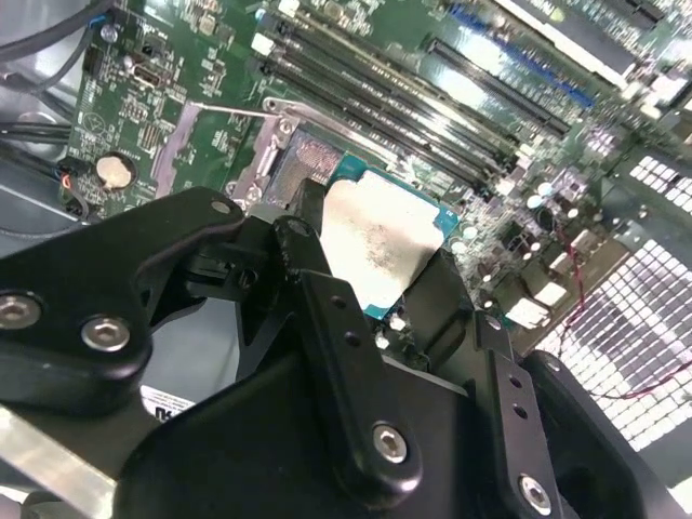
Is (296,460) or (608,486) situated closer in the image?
(296,460)

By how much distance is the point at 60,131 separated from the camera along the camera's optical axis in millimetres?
256

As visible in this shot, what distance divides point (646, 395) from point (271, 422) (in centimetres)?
19.9

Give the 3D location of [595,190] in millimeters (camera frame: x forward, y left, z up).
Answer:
(257, -152, 40)

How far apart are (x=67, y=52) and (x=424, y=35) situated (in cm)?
19.6

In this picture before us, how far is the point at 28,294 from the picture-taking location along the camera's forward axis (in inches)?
2.34

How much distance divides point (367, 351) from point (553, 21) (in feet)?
0.467

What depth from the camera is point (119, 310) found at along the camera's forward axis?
0.211ft

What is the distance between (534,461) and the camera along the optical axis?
0.242ft

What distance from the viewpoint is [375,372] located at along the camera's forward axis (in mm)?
73

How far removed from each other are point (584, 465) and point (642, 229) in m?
0.195

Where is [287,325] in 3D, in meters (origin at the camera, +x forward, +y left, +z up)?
(0.090, 0.012, -0.014)

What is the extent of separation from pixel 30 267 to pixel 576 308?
0.272 m

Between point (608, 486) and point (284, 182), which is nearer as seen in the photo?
point (608, 486)

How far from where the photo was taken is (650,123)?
18.8cm

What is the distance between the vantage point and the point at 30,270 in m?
0.063

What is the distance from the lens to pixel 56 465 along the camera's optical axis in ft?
0.178

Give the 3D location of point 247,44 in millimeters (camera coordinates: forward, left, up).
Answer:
(220, 50, 110)

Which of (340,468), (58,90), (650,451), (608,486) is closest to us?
(340,468)

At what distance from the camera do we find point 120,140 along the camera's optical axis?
9.74 inches

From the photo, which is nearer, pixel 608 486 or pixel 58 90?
pixel 608 486

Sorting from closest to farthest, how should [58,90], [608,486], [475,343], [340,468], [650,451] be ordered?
[340,468] < [608,486] < [475,343] < [650,451] < [58,90]

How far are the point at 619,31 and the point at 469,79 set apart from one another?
7.5cm
